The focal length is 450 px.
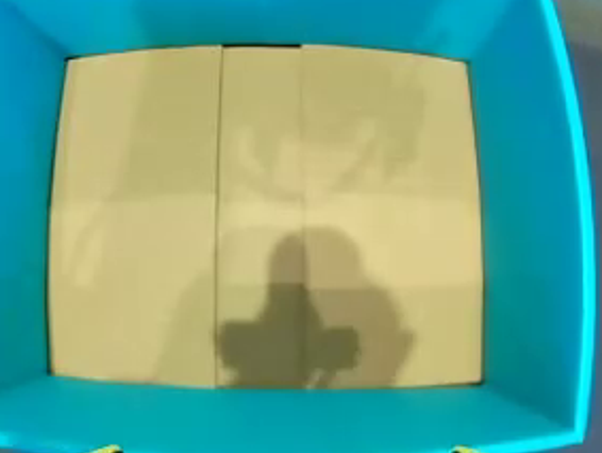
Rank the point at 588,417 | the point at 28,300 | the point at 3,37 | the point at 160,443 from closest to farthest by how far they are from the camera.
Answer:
the point at 160,443 → the point at 3,37 → the point at 28,300 → the point at 588,417

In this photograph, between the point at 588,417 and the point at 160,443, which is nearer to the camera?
the point at 160,443

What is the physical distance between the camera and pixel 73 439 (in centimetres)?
19.4

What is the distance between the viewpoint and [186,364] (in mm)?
325

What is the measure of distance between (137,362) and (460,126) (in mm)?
325

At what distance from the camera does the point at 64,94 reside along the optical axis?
0.348 m

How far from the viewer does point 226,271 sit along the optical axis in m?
0.336

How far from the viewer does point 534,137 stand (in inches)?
10.28

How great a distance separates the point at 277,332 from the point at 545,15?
11.48 inches

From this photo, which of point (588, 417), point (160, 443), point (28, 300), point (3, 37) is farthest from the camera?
point (588, 417)

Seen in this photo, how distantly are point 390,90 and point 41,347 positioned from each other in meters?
0.354

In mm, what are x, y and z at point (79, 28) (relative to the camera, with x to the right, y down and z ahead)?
(-176, -167, 310)

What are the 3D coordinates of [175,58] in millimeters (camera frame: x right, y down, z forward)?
(-105, -146, 355)

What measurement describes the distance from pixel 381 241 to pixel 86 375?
0.260 meters

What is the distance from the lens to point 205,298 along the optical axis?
0.333 meters

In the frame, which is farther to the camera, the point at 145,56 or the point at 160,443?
the point at 145,56

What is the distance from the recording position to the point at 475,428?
0.223 metres

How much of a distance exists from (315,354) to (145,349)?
13.2 centimetres

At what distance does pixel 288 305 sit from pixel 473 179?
0.597 feet

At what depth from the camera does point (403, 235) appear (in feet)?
1.126

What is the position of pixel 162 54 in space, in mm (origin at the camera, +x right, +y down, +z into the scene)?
(-116, -151, 356)

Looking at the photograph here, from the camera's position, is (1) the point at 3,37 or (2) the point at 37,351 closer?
(1) the point at 3,37

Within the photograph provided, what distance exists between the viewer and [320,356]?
1.080ft
